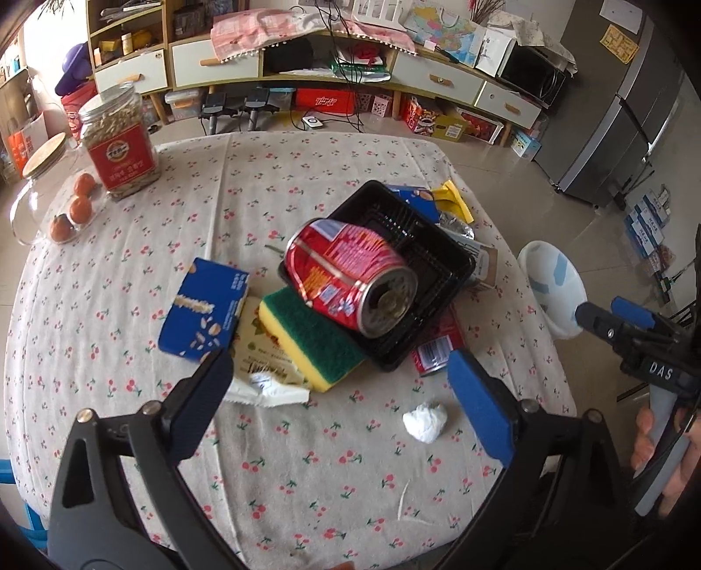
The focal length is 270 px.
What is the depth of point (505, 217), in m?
0.921
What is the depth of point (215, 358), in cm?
9.3
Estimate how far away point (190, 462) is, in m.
0.156
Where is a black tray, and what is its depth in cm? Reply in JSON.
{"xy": [441, 264], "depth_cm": 21.7}
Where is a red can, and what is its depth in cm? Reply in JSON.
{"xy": [346, 274], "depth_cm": 16.7}
